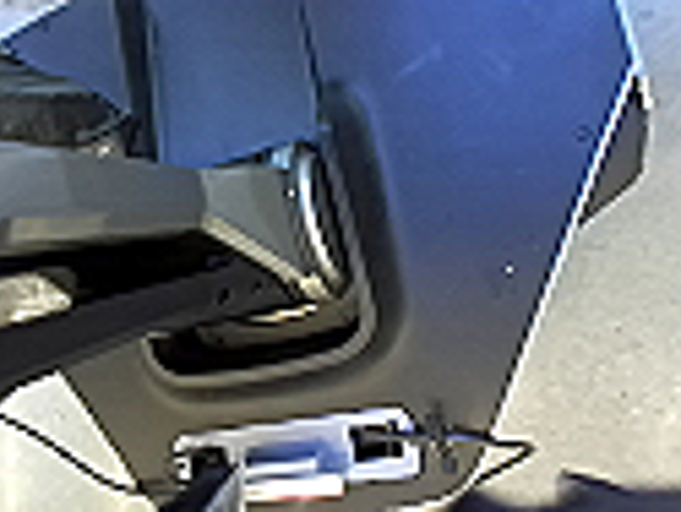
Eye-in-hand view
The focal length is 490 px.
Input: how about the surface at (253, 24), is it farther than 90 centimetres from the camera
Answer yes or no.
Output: no
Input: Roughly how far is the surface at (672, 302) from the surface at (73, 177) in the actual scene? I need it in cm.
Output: I get 71.8 centimetres.
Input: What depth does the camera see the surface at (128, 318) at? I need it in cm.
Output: The depth is 20.0 centimetres.
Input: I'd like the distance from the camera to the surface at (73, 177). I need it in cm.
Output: Depth: 17.2 centimetres.
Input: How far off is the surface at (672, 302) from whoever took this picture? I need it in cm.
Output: Around 65.1 centimetres.
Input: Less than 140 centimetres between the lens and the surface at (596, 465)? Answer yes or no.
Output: yes
